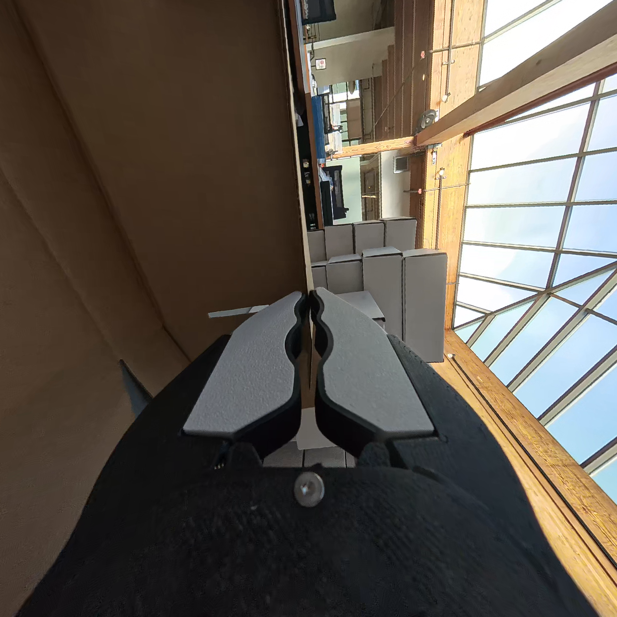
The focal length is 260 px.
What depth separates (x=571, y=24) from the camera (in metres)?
3.947

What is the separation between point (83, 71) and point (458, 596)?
189 mm

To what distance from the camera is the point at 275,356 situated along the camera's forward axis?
0.086 m

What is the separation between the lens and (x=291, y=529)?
4.5cm

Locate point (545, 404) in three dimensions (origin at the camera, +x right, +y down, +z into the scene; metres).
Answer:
(4.163, 1.679, 4.547)

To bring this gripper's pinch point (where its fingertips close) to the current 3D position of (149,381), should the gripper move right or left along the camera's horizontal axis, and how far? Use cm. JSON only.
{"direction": "left", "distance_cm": 9.4}

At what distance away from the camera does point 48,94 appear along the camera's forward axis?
106mm

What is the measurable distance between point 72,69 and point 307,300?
0.437 feet

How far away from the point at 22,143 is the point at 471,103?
16.111 ft

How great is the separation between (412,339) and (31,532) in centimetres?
37.4

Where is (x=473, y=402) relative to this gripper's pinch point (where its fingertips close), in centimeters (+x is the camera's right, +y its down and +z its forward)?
(309.7, 176.9, 472.3)

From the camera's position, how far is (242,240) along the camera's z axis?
0.138 m

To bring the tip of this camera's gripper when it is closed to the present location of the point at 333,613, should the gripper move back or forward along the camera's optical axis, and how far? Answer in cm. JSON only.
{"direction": "back", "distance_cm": 10.8}

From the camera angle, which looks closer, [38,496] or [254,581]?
[254,581]

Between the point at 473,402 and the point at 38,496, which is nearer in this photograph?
the point at 38,496

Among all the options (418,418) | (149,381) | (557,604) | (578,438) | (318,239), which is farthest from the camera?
(578,438)

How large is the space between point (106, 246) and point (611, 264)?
6625mm

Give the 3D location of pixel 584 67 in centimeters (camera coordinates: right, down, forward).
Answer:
(240.0, -210.1, 225.2)

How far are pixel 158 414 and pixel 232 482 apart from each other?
0.031 meters

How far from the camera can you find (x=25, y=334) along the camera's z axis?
0.094m

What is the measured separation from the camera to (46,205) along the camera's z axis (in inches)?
4.12

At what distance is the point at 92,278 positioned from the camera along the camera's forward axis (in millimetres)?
123

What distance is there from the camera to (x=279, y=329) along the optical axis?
0.098 metres

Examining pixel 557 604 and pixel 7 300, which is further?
pixel 7 300

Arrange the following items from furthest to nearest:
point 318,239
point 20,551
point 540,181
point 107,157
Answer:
point 540,181 → point 318,239 → point 107,157 → point 20,551

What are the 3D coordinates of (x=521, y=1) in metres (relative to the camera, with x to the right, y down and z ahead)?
(3.599, -5.196, 4.376)

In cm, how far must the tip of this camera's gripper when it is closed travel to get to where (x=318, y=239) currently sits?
38.0
